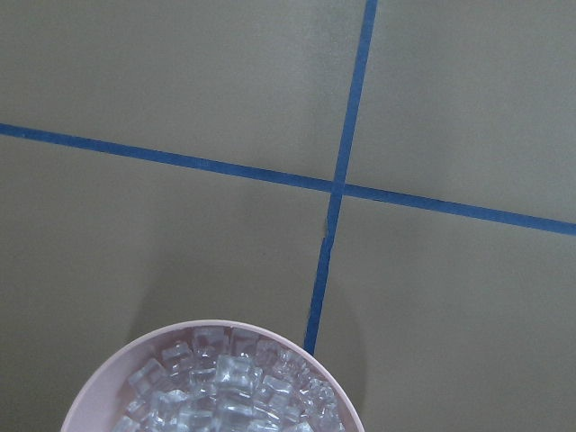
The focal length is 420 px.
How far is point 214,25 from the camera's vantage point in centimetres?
38.1

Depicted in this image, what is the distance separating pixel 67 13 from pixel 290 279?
322mm

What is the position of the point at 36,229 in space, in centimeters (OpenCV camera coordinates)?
(-22.6, 1.4, 37.2)

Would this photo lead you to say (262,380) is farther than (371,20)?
No

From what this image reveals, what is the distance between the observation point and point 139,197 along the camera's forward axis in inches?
14.60

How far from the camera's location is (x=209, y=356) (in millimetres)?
299

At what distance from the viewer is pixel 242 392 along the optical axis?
29.1cm

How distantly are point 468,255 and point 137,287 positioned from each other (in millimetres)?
288

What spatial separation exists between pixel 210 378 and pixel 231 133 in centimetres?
20.4

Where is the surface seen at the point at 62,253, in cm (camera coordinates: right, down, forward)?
(-20.1, 3.4, 37.0)

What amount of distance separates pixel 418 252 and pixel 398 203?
45 millimetres

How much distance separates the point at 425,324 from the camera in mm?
352

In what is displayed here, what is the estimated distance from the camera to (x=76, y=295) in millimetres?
366

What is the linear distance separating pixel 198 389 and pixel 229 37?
29.8 cm

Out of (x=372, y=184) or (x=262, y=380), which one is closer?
(x=262, y=380)

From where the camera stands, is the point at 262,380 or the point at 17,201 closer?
the point at 262,380

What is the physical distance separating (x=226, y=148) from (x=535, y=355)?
0.317 m

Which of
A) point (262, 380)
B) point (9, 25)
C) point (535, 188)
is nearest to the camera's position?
point (262, 380)

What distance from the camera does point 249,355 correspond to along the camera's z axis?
0.298 m

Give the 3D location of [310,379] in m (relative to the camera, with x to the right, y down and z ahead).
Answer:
(0.015, 0.119, 0.300)

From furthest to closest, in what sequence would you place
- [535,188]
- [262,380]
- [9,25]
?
[9,25] > [535,188] > [262,380]

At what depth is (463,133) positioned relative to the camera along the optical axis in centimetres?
36.4

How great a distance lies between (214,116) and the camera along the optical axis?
1.227 ft
